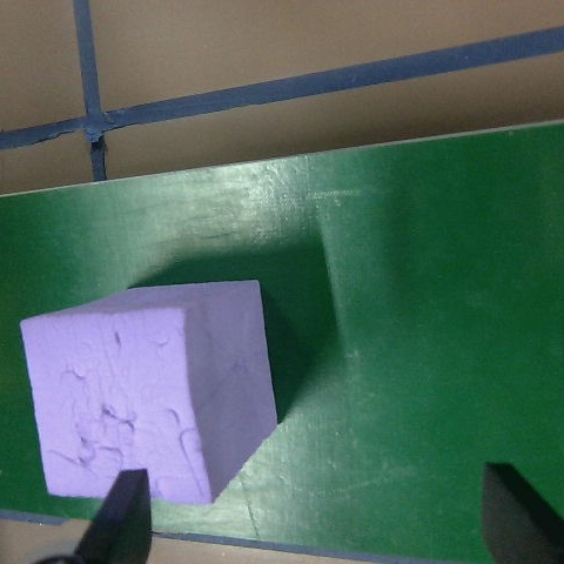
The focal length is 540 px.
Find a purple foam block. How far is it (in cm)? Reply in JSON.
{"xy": [149, 378], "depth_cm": 15.7}
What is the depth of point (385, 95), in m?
0.243
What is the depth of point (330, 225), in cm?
19.0
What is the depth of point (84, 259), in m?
0.226
